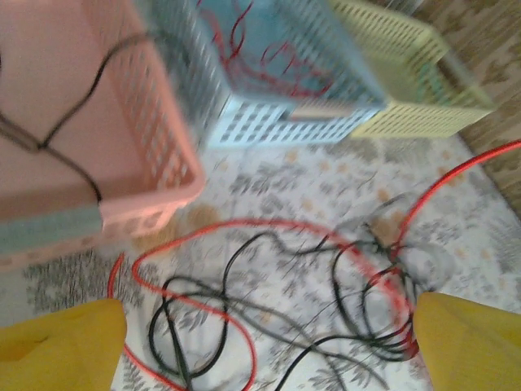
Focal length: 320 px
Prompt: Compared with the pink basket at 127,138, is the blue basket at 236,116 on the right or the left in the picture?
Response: right

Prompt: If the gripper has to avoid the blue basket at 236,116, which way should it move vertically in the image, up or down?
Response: down

